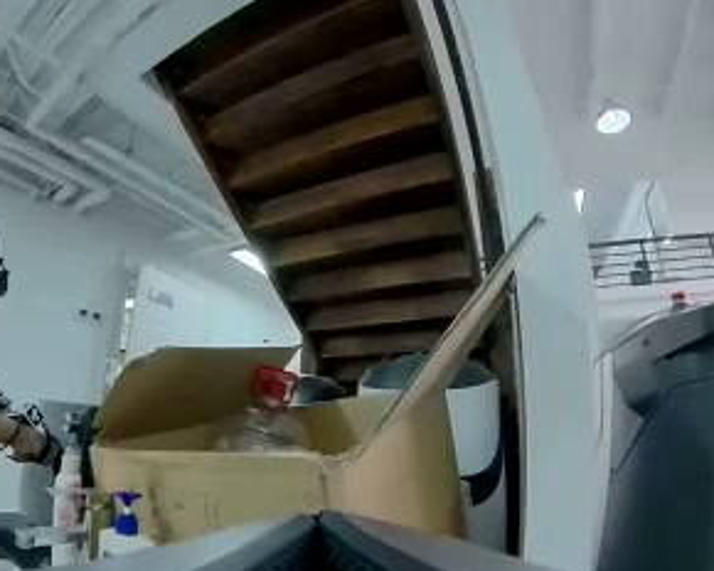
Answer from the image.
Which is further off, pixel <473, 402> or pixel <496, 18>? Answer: pixel <473, 402>
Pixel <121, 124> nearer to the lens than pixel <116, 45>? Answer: no
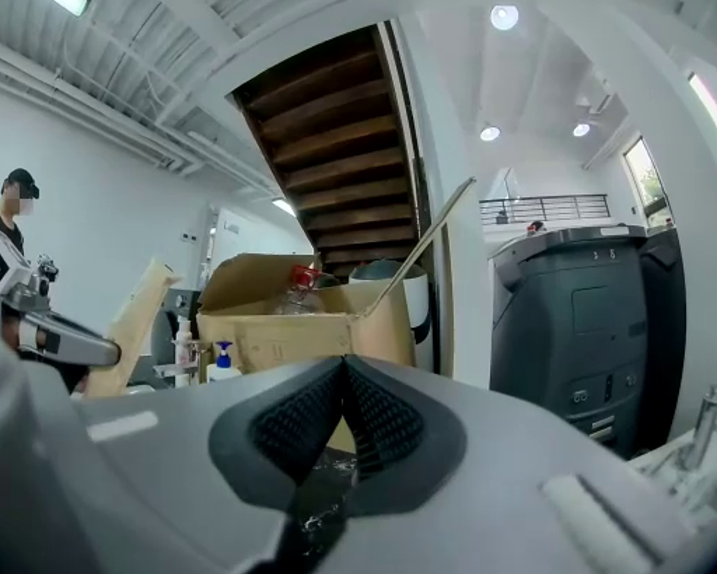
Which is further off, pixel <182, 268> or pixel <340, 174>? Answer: pixel <182, 268>
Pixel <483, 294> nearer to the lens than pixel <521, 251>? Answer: yes
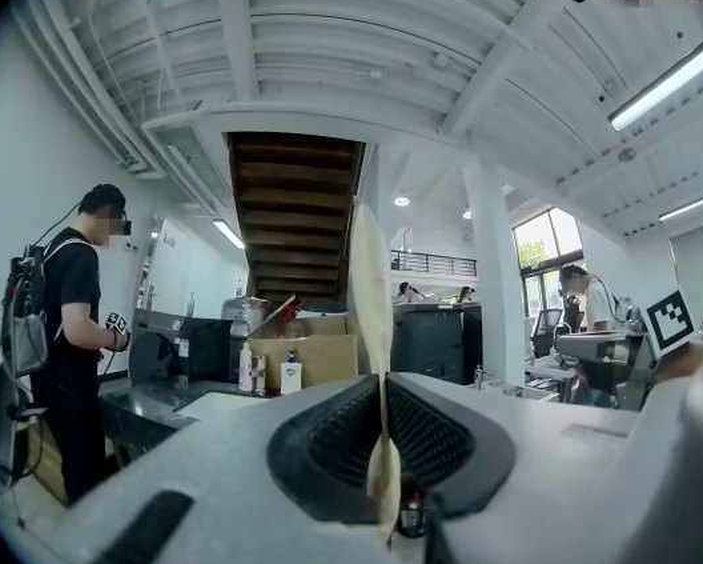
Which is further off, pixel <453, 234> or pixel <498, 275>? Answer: pixel <453, 234>
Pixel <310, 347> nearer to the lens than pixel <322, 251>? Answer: yes
